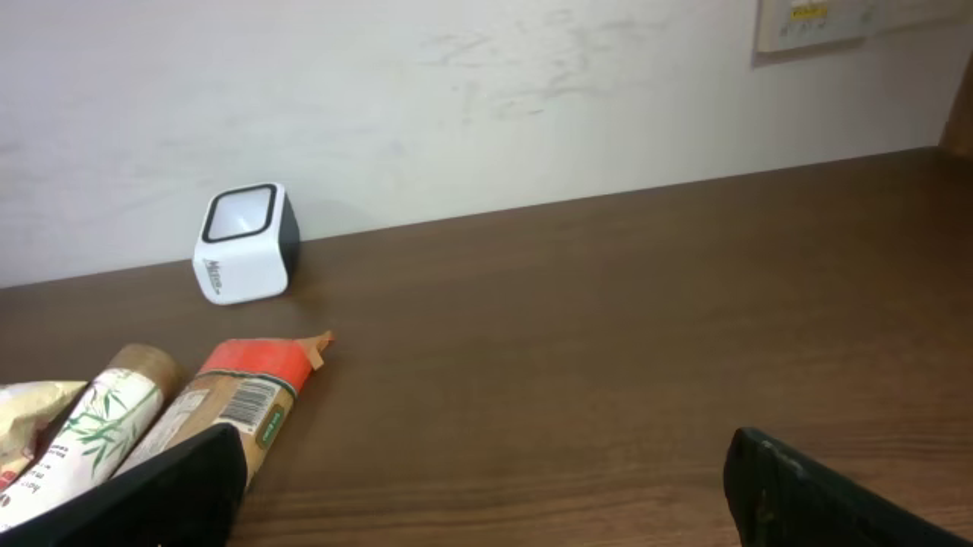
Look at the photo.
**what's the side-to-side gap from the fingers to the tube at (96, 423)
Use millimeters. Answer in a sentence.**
The left-right offset of the tube at (96, 423) with respect to the end effector is 258mm to the left.

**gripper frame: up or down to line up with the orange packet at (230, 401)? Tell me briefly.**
The gripper should go down.

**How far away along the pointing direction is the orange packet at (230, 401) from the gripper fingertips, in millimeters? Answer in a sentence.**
The approach depth from the fingertips to the orange packet at (230, 401) is about 190mm.

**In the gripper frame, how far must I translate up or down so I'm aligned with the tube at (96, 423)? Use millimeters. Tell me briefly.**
It's 156mm down in the gripper's frame.

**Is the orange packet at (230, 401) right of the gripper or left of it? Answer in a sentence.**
Relative to my fingers, the orange packet at (230, 401) is on my left.

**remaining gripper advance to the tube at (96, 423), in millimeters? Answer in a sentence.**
In the gripper's forward direction, the gap from the tips to the tube at (96, 423) measures 180mm.

